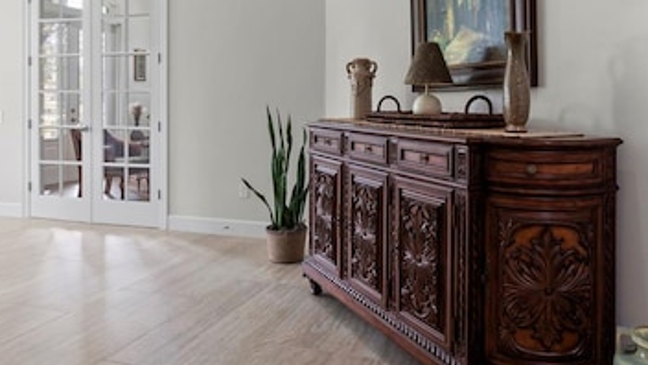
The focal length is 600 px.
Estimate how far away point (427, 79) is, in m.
2.930
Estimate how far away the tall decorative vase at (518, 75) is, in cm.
230.9
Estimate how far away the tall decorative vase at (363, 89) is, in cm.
352.9
